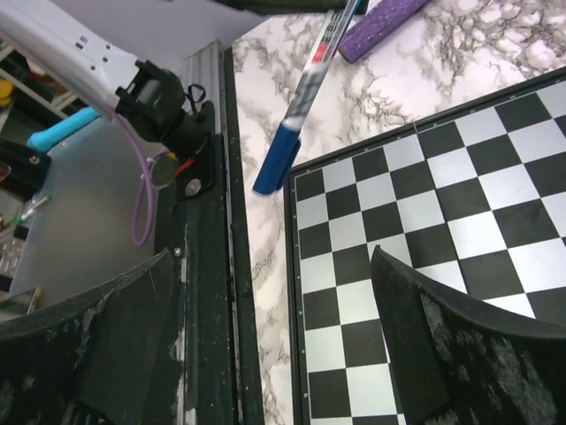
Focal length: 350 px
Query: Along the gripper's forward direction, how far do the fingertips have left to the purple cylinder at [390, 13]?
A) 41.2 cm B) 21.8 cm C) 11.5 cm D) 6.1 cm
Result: A)
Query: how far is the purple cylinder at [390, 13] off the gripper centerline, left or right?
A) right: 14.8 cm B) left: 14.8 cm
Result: A)
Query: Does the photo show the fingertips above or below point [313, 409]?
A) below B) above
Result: B)
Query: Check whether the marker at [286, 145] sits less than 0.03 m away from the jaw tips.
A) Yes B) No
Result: B)
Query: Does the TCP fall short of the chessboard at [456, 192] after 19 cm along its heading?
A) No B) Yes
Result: A)
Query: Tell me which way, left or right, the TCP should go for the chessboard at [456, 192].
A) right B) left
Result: A)
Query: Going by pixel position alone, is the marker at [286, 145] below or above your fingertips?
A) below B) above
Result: B)
